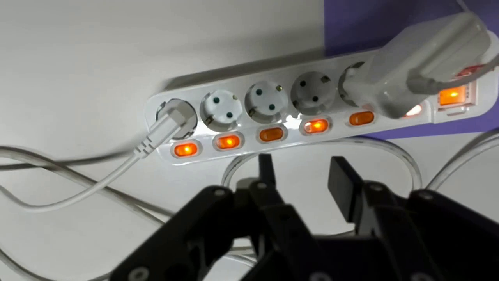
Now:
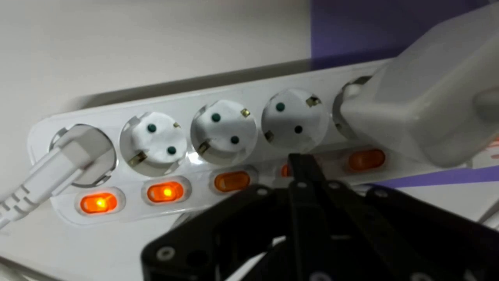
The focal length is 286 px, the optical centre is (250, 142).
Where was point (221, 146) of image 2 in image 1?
[263, 111]
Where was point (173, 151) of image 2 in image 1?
[230, 115]
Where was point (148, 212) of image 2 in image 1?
[216, 155]
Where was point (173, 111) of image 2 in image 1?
[233, 88]
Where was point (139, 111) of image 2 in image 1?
[211, 89]
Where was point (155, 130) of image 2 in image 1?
[218, 101]
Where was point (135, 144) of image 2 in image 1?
[206, 111]
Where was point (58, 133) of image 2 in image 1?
[161, 105]
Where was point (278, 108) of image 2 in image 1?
[301, 84]
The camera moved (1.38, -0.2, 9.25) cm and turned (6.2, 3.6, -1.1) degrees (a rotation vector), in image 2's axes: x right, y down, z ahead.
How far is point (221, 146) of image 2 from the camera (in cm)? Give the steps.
Match in image 1: (263, 111)
Lens distortion: small
Without the rotation = (263, 111) rotated by (-6.2, -3.6, 1.1) degrees = (245, 142)
Parallax in x = 245 − 221 = 24 px
Pixels from centre = 245 − 250 = -5 px
Depth = (focal length × move right − pixels from centre × move ahead) ÷ parallax = (286 × 1.38 − (-5) × 9.25) ÷ 24 = (394.68 − (-46.25)) ÷ 24 = 440.93 ÷ 24 = 18.4 cm
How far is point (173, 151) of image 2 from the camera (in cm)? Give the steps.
Match in image 1: (230, 115)
Lens distortion: small
Without the rotation = (230, 115) rotated by (-6.2, -3.6, 1.1) degrees = (212, 145)
Parallax in x = 212 − 173 = 39 px
Pixels from centre = 212 − 250 = -38 px
Depth = (focal length × move right − pixels from centre × move ahead) ÷ parallax = (286 × 1.38 − (-38) × 9.25) ÷ 39 = (394.68 − (-351.5)) ÷ 39 = 746.18 ÷ 39 = 19.1 cm
